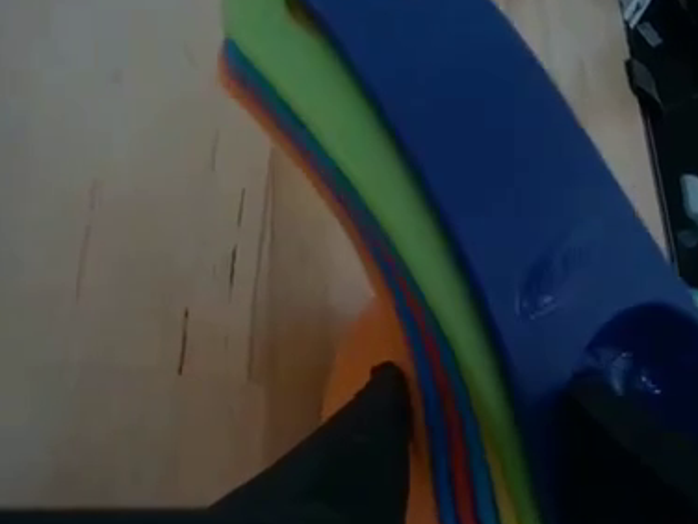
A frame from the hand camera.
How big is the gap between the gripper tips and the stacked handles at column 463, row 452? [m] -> 0.018
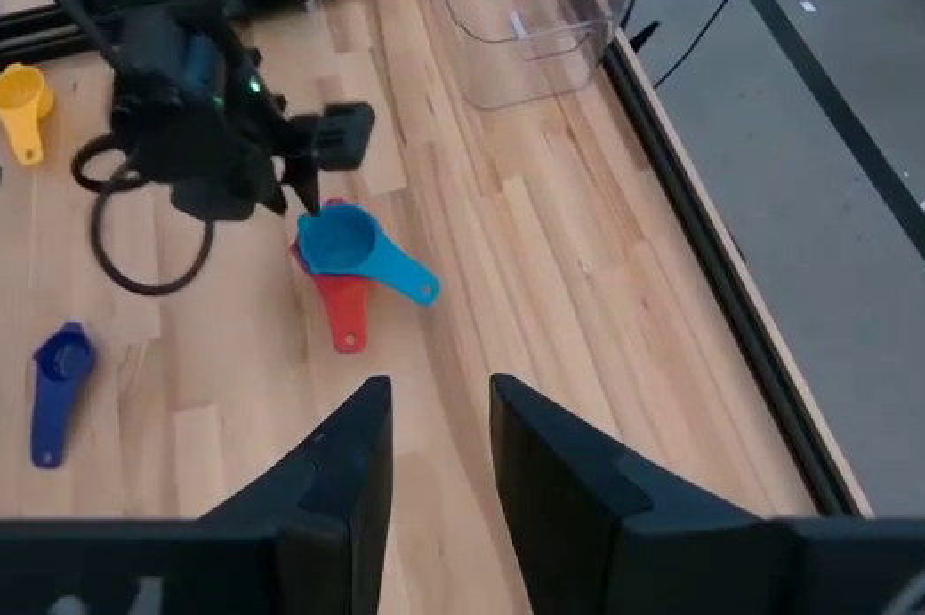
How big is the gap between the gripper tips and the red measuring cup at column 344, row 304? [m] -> 0.402
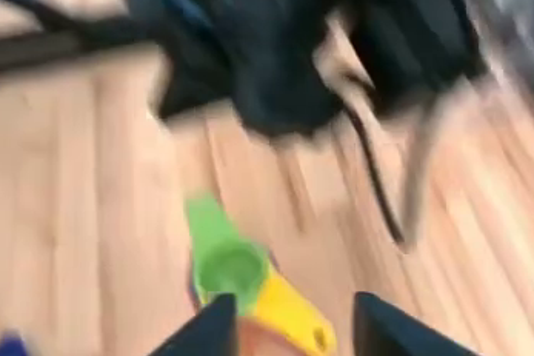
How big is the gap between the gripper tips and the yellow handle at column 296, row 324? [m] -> 0.311
